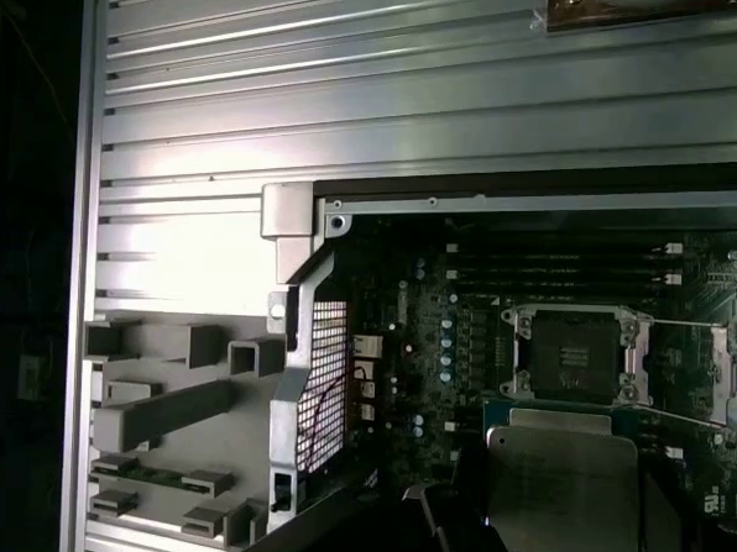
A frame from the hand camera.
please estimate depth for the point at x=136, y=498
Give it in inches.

16.9 inches.

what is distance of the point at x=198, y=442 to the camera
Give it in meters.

0.417 meters.

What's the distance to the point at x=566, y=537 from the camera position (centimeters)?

15.2 centimeters.

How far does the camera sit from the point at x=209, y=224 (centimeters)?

43.3 centimeters.

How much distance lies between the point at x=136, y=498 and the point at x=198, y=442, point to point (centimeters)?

8.3 centimeters.

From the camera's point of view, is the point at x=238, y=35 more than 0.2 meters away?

Yes.

